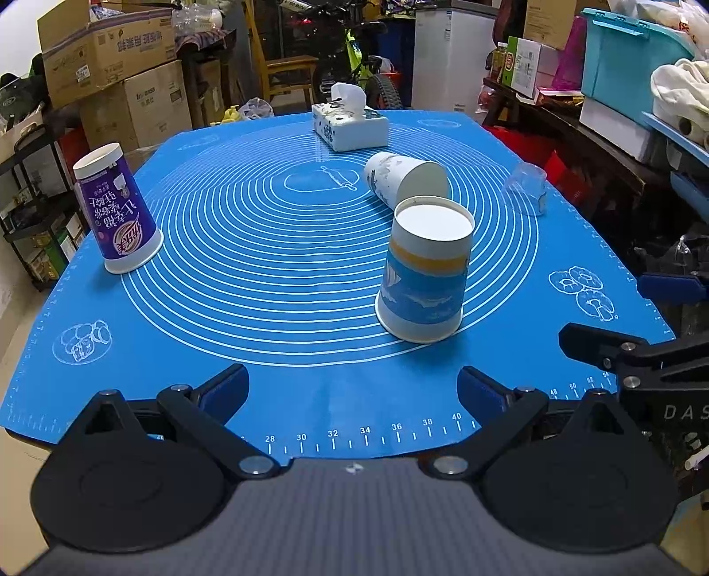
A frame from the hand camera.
Seen from the camera, of the surface at column 568, row 377 and the surface at column 201, row 311 the further one is the surface at column 201, row 311.
Seen from the camera, of the surface at column 626, row 387 and the surface at column 278, row 121 the further one is the surface at column 278, row 121.
Seen from the camera, of the surface at column 223, row 541 and the surface at column 570, row 190 the further one is the surface at column 570, row 190.
